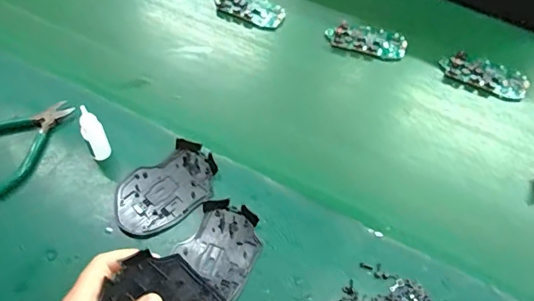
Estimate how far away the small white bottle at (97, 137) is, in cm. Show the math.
Opposite edges: (80, 106), (108, 159)
Actual size ≈ 6.2 cm
Apparent size = √((108 − 80)² + (159 − 106)²) = 60 px
Focal length ≈ 460 px
Distance = focal length × actual size / apparent size = 460 × 6.2 / 60 = 47.5 cm
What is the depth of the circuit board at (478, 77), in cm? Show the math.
Opposite edges: (439, 61), (527, 92)
Actual size ≈ 11.1 cm
Apparent size = √((527 − 439)² + (92 − 61)²) = 93 px
Distance = focal length × actual size / apparent size = 460 × 11.1 / 93 = 54.9 cm
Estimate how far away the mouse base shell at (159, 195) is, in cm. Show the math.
Opposite edges: (117, 224), (212, 155)
Actual size ≈ 12.2 cm
Apparent size = √((212 − 117)² + (224 − 155)²) = 117 px
Distance = focal length × actual size / apparent size = 460 × 12.2 / 117 = 48.0 cm
